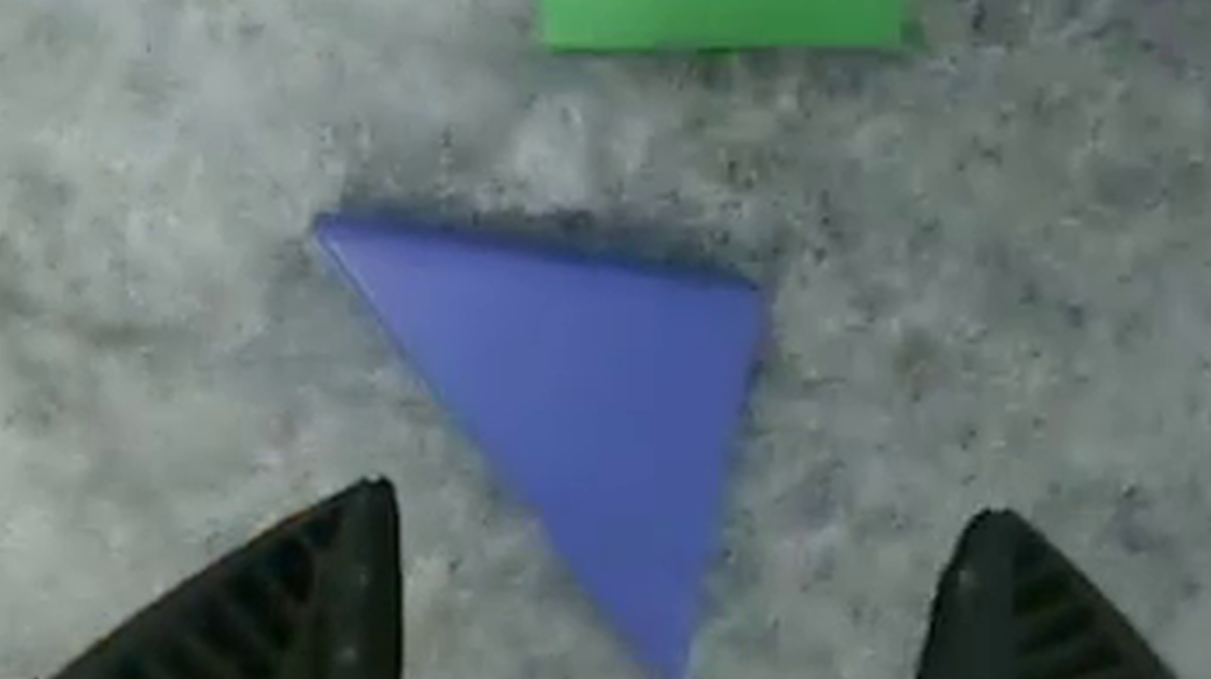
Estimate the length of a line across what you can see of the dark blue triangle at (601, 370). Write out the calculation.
Real size ≈ 3.4 cm
Opposite edges: (485, 460), (729, 272)
Size in the image = √((729 − 485)² + (460 − 272)²) = 308 px
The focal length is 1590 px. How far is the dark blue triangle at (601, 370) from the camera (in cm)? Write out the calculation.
Depth = focal length × real size / size in the image = 1590 × 3.4 / 308 = 17.6 cm
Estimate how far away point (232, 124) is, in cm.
17.1
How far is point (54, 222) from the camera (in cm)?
17.4
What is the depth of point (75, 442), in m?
0.181
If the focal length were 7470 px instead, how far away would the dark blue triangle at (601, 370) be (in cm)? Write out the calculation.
Depth = focal length × real size / size in the image = 7470 × 3.4 / 308 = 82.5 cm
